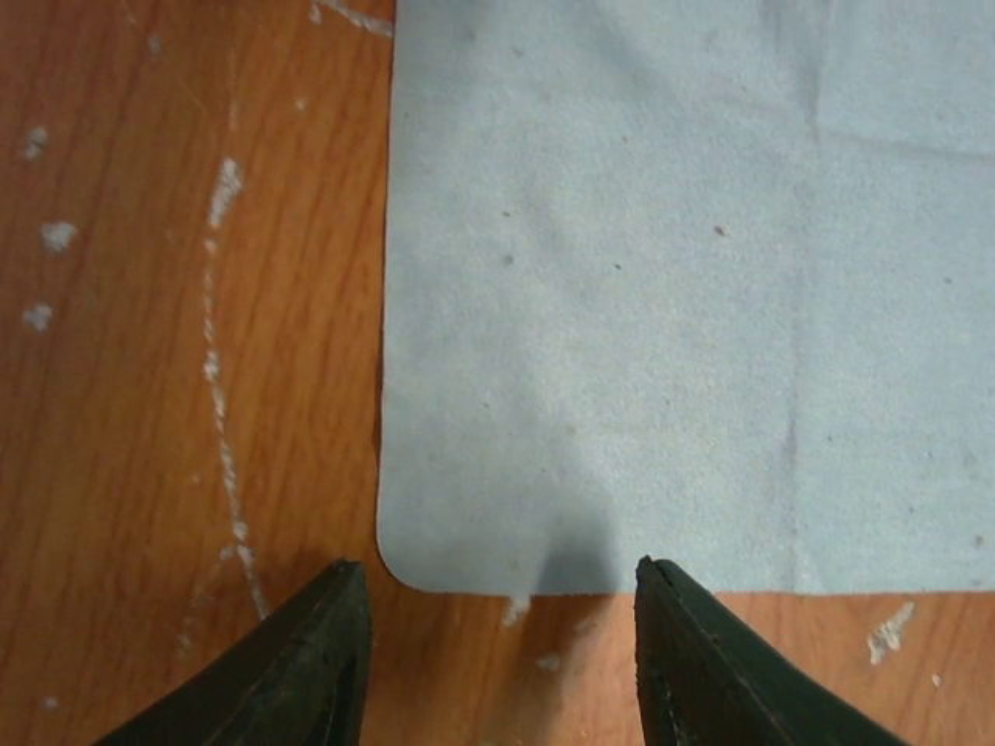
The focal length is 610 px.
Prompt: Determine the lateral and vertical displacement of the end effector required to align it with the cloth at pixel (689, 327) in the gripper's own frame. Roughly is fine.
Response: right by 3 centimetres / up by 4 centimetres

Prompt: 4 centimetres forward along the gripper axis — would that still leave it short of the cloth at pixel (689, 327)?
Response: no

